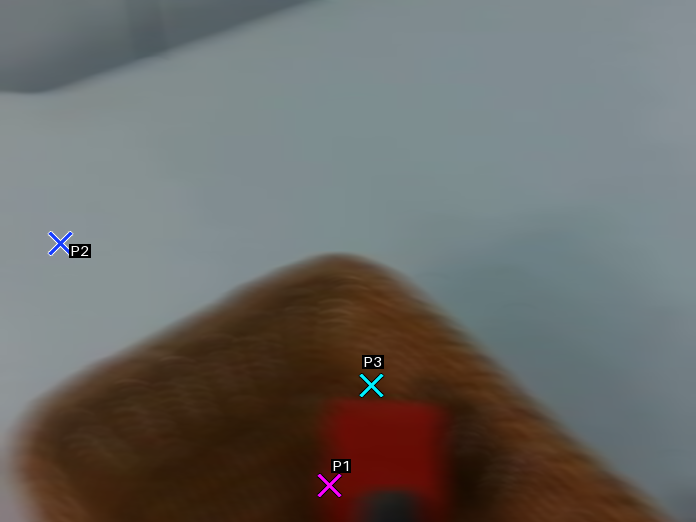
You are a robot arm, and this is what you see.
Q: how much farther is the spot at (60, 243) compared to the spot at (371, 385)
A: 8.4 cm
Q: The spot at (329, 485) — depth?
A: 41.0 cm
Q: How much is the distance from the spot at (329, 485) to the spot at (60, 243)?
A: 25.9 cm
